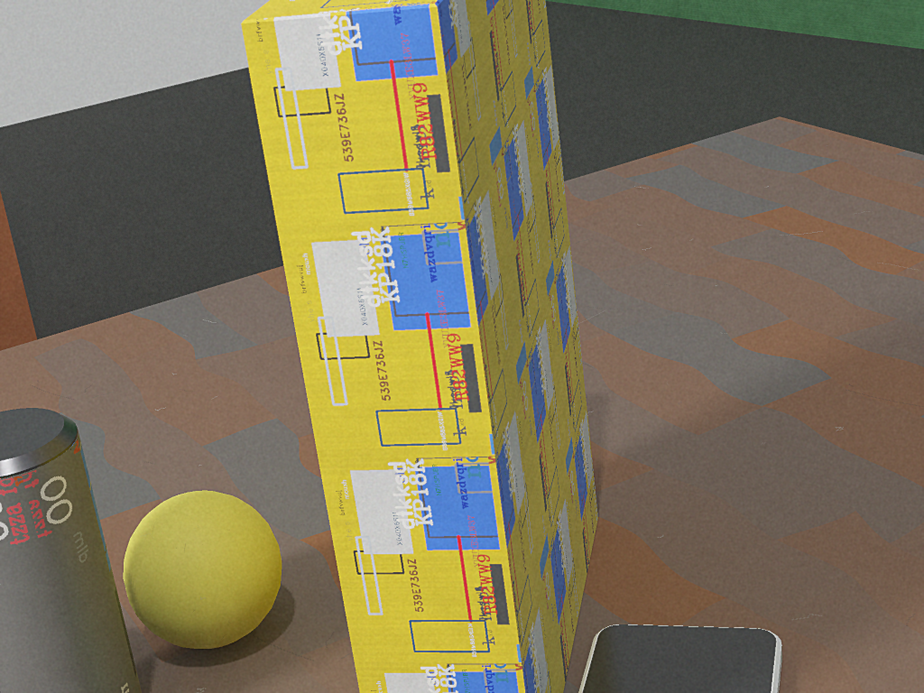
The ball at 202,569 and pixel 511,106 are 23.1 cm apart.
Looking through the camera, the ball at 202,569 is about 65.3 cm away.
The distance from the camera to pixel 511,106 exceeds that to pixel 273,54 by 9.6 cm.
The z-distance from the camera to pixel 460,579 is 53.5 cm.
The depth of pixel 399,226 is 48.6 cm.
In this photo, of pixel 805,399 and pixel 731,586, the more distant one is pixel 805,399.
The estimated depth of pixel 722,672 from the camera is 61.6 cm.
